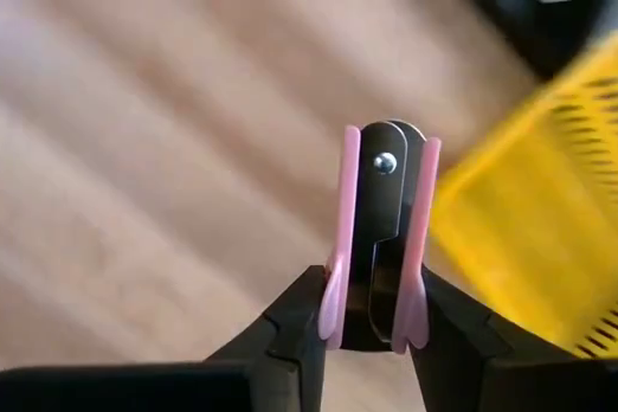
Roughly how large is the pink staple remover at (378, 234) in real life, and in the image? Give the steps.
True span ≈ 5.8 cm
Endpoints: (371, 351), (386, 121)
Span in the image = √((386 - 371)² + (351 - 121)²) = 230 px
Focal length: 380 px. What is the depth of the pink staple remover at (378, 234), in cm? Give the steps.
Depth = focal length · true span / span in the image = 380 · 5.8 / 230 = 9.6 cm
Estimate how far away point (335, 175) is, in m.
0.194
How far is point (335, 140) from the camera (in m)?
0.192
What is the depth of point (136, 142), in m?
0.175
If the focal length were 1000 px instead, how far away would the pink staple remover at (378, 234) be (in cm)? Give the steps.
Depth = focal length · true span / span in the image = 1000 · 5.8 / 230 = 25.2 cm
